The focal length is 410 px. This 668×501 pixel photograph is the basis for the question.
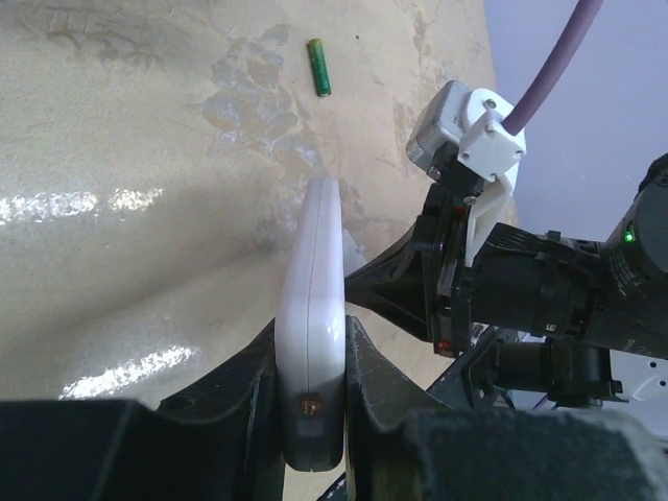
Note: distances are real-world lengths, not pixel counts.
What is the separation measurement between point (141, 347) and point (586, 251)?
234 millimetres

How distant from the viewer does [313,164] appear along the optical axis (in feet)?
1.023

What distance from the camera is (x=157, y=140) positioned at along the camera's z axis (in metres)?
0.215

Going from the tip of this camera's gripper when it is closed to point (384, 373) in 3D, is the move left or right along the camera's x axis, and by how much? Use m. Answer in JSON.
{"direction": "right", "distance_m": 0.018}

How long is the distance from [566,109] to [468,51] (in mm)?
210

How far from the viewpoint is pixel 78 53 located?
0.618 feet

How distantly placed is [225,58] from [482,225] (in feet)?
0.619

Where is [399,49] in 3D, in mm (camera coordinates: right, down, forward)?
(63, -221, 438)

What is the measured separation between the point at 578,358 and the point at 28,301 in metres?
0.501

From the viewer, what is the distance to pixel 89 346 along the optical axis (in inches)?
7.11

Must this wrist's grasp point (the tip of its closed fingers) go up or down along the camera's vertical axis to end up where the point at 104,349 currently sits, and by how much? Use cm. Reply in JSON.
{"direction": "down", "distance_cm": 1.9}

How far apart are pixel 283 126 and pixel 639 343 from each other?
24.9 cm

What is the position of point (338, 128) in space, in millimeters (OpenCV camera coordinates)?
(-2, -105, 340)

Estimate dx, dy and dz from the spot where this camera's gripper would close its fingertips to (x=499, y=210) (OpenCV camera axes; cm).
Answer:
(7.9, -4.4, 3.3)

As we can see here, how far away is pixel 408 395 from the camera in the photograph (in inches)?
3.00

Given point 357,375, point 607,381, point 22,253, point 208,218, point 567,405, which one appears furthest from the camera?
point 567,405

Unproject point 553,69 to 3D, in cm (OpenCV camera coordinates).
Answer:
(7.5, -6.4, 14.1)

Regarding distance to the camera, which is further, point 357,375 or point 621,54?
point 621,54

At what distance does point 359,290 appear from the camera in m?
0.289

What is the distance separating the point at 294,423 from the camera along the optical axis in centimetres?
9.9

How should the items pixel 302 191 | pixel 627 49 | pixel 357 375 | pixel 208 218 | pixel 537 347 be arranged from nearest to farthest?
pixel 357 375 < pixel 208 218 < pixel 302 191 < pixel 537 347 < pixel 627 49

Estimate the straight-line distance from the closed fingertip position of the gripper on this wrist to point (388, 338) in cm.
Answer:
23.5

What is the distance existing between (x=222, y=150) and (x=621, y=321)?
235mm

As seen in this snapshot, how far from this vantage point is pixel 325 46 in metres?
0.337

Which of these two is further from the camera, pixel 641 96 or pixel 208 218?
pixel 641 96

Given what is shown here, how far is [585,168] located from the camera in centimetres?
68.2

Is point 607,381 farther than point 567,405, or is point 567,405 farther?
point 567,405
